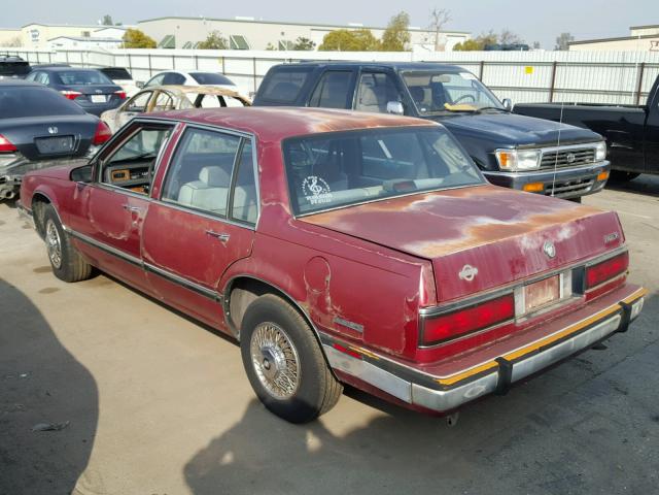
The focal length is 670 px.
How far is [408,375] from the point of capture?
2971 mm

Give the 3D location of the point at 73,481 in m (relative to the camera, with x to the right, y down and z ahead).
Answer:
(-1.24, 1.13, 3.27)

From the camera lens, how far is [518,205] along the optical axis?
390 cm

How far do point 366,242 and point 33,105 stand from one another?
7.69 metres

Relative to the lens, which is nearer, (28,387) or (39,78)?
(28,387)

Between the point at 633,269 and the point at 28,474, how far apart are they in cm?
540

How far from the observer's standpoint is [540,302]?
3416 millimetres

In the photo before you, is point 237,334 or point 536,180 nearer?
point 237,334

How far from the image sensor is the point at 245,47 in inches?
3044

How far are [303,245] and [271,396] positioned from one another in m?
0.98

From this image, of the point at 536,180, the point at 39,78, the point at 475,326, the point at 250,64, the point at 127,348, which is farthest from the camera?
the point at 250,64

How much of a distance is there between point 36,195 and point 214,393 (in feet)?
10.4

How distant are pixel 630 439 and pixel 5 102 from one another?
8.69 meters

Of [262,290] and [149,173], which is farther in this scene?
[149,173]

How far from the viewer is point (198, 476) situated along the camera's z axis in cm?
329

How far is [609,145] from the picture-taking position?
1020 centimetres

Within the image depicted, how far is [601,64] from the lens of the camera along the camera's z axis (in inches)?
808

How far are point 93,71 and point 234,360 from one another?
16.5 metres

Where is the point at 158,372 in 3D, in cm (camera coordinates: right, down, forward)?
(-113, 82, 442)

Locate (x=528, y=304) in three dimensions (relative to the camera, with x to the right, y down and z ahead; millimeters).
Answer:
(994, 285, 3350)

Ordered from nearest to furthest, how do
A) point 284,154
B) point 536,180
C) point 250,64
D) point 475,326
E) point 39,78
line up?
point 475,326, point 284,154, point 536,180, point 39,78, point 250,64

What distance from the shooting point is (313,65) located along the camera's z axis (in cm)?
877

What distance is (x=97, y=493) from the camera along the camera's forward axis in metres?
3.18
